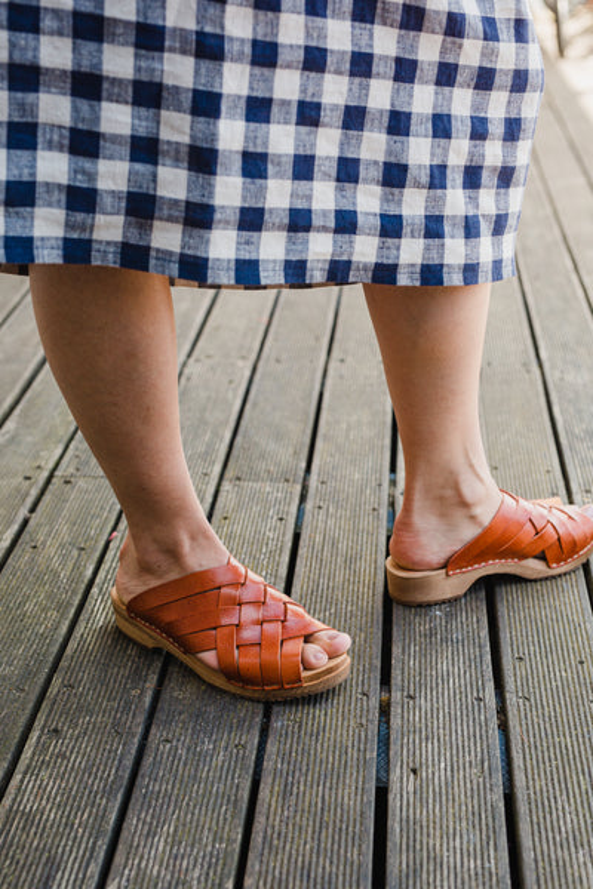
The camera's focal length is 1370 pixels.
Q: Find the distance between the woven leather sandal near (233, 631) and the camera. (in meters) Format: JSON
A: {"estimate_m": 1.314}
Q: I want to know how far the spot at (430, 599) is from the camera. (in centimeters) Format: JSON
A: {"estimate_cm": 142.2}
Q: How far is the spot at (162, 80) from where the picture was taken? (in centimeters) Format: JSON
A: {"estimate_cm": 109.6}
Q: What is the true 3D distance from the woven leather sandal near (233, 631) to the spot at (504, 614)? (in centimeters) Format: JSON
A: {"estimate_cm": 29.5}
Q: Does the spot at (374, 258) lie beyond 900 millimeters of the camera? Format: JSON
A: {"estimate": true}
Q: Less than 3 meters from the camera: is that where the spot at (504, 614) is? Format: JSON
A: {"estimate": true}
